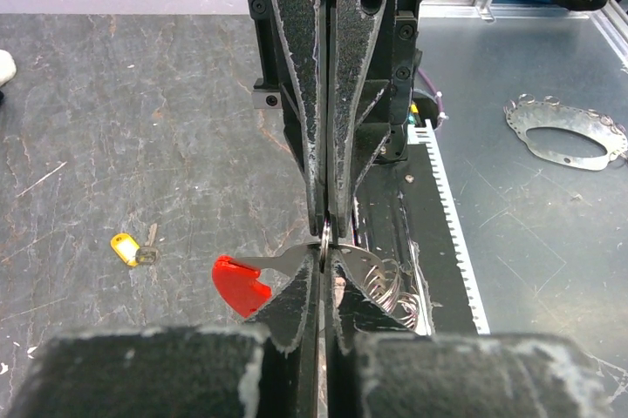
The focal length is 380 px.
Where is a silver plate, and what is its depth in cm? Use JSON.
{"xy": [532, 113], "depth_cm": 57.0}
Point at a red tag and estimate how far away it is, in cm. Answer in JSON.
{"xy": [245, 292], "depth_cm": 18.0}
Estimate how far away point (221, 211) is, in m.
0.459
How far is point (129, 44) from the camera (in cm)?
62.6
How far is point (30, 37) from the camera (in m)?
0.622
